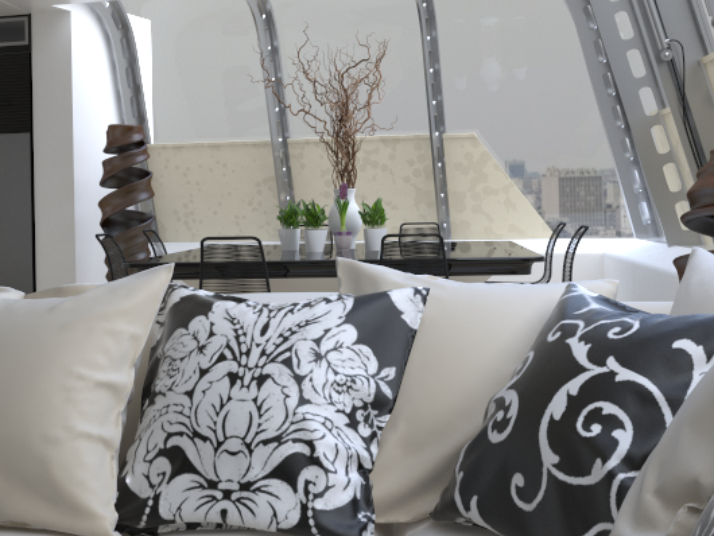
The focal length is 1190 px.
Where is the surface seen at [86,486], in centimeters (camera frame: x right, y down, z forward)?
(-49, 40, 218)

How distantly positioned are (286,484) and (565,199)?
9.16 m

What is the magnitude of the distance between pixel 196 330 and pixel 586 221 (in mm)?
9000

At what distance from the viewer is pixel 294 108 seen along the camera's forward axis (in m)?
11.5

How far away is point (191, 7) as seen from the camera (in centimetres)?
1129

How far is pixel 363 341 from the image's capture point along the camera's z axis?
2.28 meters

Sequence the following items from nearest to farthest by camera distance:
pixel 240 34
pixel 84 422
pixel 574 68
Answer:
pixel 84 422 → pixel 574 68 → pixel 240 34

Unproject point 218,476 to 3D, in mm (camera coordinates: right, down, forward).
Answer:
(-248, 372, 2161)

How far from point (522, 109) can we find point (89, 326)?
8874 mm

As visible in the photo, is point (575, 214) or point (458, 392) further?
point (575, 214)

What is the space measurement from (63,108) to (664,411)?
31.8 feet

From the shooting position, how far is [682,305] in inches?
92.5

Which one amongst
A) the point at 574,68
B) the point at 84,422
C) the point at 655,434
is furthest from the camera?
the point at 574,68

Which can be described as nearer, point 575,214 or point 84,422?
point 84,422

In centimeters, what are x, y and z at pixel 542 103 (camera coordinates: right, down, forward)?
(167, -149, 1074)

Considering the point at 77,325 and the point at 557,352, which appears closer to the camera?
the point at 557,352

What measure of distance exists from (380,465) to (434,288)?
39cm

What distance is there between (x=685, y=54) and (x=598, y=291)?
5.09 metres

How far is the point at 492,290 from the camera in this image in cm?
245

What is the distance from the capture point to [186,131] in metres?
11.9

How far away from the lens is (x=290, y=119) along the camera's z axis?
1150cm

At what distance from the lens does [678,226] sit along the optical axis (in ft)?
29.0

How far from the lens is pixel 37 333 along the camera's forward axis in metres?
2.31
